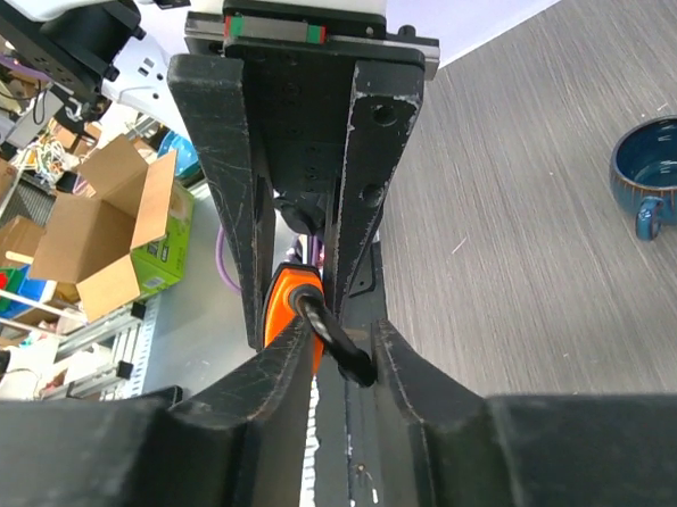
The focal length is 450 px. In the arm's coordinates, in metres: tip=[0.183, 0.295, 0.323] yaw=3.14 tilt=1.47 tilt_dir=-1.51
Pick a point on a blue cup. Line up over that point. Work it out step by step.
Blue cup: pixel (661, 159)
Spot straight below the gripper: (537, 465)
Offset right in the picture ≈ 0.170 m
Offset up in the picture ≈ 0.241 m
Picture right, in the arm's axes = (cos(yaw), sin(yaw)) = (cos(3.14), sin(3.14)) = (-1.000, 0.002)
Picture up, in the arm's axes = (-sin(yaw), cos(yaw)) = (-0.002, -1.000)
Move = offset right × picture right + offset up × picture up = 0.170 × (-1.000, 0.002) + 0.241 × (-0.002, -1.000) = (-0.170, -0.241) m
Goal = tip + move = (0.183, 0.295) + (-0.170, -0.241) = (0.013, 0.054) m
Distance to move = √((-0.170)² + (-0.241)²) = 0.295 m
Lined up to begin with (within 0.02 m)? 0.295 ≥ 0.02, so no
